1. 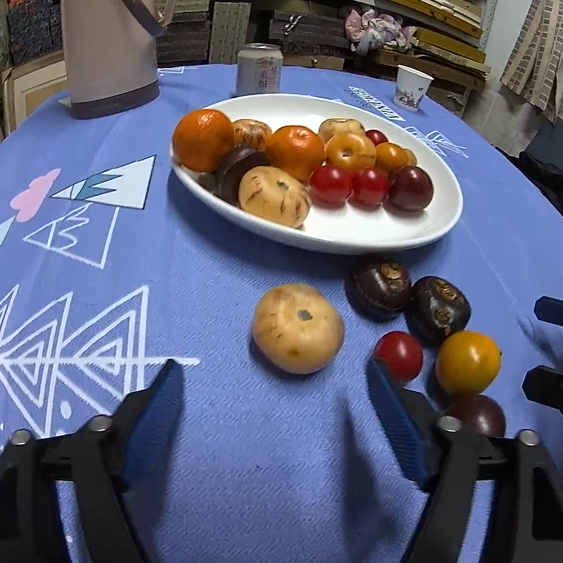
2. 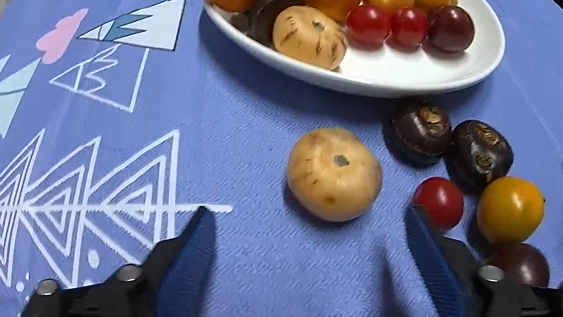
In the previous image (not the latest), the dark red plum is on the right.
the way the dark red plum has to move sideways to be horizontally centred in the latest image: left.
